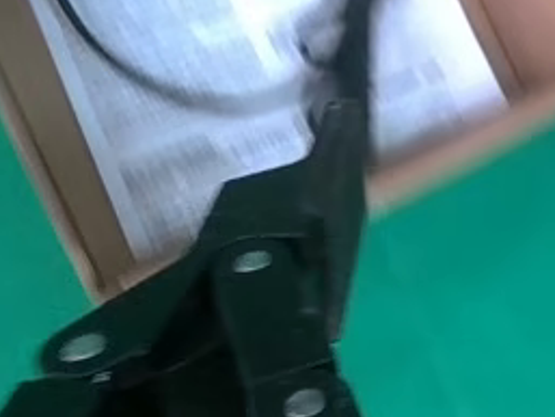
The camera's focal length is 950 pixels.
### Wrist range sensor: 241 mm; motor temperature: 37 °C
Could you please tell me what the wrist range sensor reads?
The wrist range sensor reads 241 mm.

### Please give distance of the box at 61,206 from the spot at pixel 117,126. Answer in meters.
Around 0.031 m

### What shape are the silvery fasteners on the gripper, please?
They are round.

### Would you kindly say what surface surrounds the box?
A plain green surface

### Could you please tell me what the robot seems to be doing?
The gripper seems to be handling a dark, cable-like item at the box.

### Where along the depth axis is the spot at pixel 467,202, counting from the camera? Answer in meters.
Around 0.355 m

